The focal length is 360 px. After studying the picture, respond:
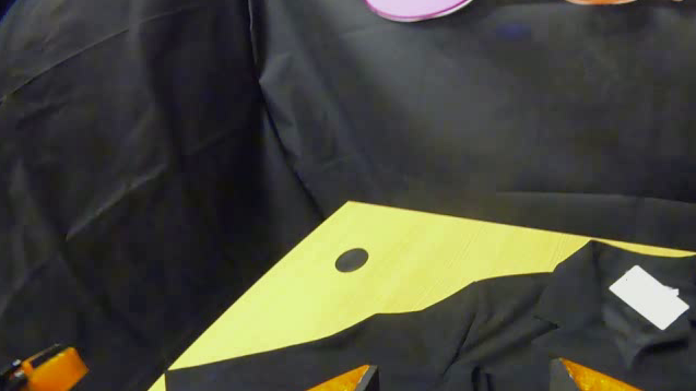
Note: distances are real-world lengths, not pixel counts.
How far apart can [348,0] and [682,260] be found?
2.339ft

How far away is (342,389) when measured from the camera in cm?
11.7

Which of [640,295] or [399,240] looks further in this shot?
[399,240]

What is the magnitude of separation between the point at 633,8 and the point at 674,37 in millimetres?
72

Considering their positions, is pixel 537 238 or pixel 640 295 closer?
pixel 640 295

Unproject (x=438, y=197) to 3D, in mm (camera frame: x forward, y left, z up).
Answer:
(739, -189, -1)

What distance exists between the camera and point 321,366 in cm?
34.5

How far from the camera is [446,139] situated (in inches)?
25.35

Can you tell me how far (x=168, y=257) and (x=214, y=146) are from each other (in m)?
0.315

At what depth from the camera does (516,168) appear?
57.8 centimetres

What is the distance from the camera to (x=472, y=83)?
54.6 cm

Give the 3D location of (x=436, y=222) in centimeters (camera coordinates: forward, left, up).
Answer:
(55.0, -13.8, -4.6)

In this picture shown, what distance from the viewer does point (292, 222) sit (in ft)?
3.298

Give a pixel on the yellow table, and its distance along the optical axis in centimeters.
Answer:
[419,244], 51.1 centimeters

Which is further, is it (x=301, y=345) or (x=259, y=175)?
(x=259, y=175)

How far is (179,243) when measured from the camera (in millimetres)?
820

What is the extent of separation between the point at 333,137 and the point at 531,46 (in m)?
0.502

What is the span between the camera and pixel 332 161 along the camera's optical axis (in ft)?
2.909
